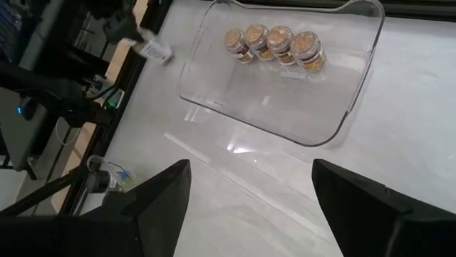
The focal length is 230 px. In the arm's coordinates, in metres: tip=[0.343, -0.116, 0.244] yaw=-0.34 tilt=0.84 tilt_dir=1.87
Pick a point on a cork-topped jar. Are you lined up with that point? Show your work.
Cork-topped jar: at (236, 46)
Where the gripper would land, going straight down: (344, 186)
Error right in the picture ~ -0.124 m
Error up in the picture ~ 0.224 m
Picture right, in the arm's axes = (cos(yaw), sin(yaw)) = (cos(-0.34), sin(-0.34)) = (0.943, -0.333)
Picture up, in the arm's axes = (-sin(yaw), cos(yaw)) = (0.333, 0.943)
Move = error right * picture right + error up * picture up = -0.124 * (0.943, -0.333) + 0.224 * (0.333, 0.943) = (-0.042, 0.253) m
New position = tip + move = (0.343, -0.116) + (-0.042, 0.253) = (0.301, 0.137) m
Length of the move = sqrt((-0.042)**2 + 0.253**2) = 0.256 m
Lined up (within 0.02 m)? 0.256 >= 0.02, so no
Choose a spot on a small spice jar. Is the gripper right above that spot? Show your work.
Small spice jar: at (308, 52)
Where the gripper would land, going straight down: (344, 186)
Error right in the picture ~ -0.013 m
Error up in the picture ~ 0.174 m
Picture right, in the arm's axes = (cos(yaw), sin(yaw)) = (cos(-0.34), sin(-0.34)) = (0.943, -0.333)
Picture up, in the arm's axes = (-sin(yaw), cos(yaw)) = (0.333, 0.943)
Move = error right * picture right + error up * picture up = -0.013 * (0.943, -0.333) + 0.174 * (0.333, 0.943) = (0.046, 0.168) m
New position = tip + move = (0.343, -0.116) + (0.046, 0.168) = (0.389, 0.052) m
Length of the move = sqrt(0.046**2 + 0.168**2) = 0.174 m
Lined up (within 0.02 m)? 0.174 >= 0.02, so no
